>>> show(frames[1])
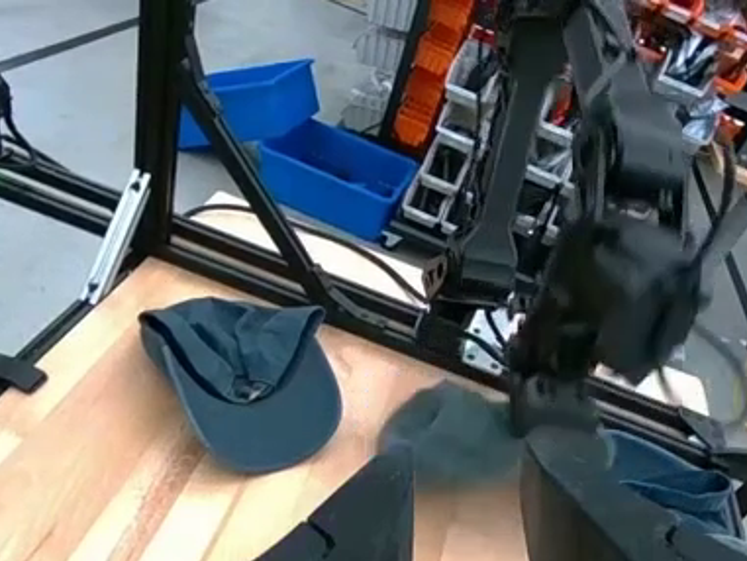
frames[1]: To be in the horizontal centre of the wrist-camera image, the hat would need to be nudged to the right.
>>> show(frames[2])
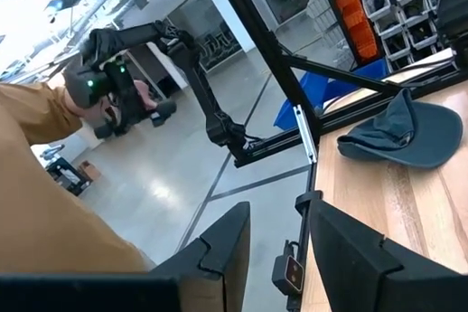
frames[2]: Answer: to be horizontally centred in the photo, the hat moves left.
